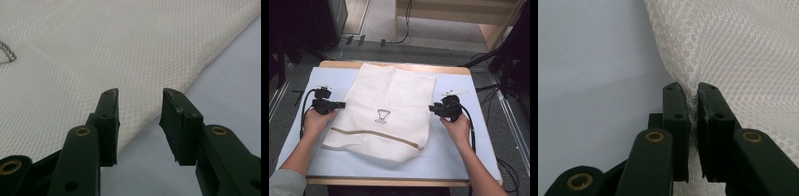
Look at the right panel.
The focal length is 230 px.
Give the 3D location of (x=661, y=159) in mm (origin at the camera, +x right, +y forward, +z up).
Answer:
(-2, 65, -18)

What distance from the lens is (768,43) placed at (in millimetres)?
191

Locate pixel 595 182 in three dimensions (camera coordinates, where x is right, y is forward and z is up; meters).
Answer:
(-0.019, 0.060, -0.023)

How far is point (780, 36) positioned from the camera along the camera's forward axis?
0.200 meters

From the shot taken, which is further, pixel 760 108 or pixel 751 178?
pixel 760 108

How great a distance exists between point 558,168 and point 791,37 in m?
0.213

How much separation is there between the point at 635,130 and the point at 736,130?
7.8 centimetres

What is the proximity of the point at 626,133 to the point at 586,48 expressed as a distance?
0.061 metres

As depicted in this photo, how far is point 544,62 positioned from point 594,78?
3.0cm

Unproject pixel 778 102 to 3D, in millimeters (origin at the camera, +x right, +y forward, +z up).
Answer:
(90, 187, -3)

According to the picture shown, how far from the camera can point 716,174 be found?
0.285 feet

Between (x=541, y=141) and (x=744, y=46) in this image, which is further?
(x=744, y=46)

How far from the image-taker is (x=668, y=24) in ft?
0.435

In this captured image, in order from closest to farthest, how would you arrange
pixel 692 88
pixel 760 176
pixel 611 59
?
pixel 760 176 → pixel 692 88 → pixel 611 59

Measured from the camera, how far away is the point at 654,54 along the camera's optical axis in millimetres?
162

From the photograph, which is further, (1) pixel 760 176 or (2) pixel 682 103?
(2) pixel 682 103

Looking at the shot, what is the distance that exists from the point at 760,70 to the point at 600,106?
12.8 centimetres

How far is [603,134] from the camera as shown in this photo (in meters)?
0.139

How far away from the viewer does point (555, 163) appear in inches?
4.99

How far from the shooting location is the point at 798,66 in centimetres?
20.1

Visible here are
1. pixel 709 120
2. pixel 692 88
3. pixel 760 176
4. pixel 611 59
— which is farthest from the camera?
pixel 611 59

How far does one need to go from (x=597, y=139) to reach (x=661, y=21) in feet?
0.265

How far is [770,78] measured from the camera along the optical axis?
187mm
